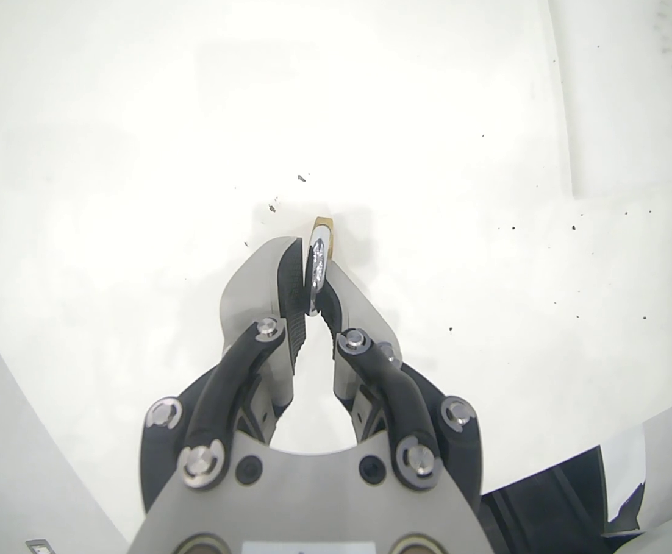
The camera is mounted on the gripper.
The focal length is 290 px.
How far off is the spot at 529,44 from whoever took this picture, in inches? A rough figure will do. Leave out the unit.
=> 6
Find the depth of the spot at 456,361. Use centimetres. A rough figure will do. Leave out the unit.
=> 19
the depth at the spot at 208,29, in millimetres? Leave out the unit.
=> 138
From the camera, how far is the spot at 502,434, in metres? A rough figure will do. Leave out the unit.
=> 0.21
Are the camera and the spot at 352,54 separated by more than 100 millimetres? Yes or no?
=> Yes
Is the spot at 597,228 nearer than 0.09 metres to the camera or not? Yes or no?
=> No
